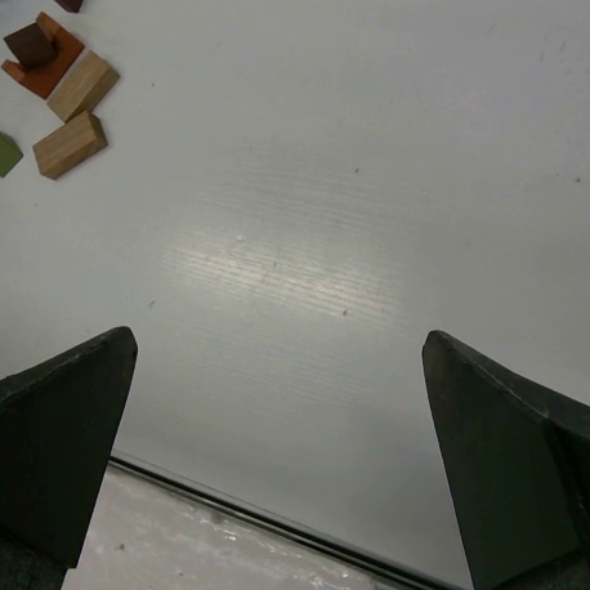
**How far away along the pointing direction is the tan block at pixel (68, 146) from the gripper fingertips?**
Around 26.0 cm forward.

**hmm, the dark brown cube at pixel (31, 45)... left of my hand or right?**
Left, as far as I can tell.

**Project the fingertip-to-dark brown cube at pixel (31, 45) vector onto the approach axis: how long is it?**
Approx. 32.1 cm.

**From the jaws, how far left or right is the tan block at pixel (68, 146)?**
18.0 cm left.

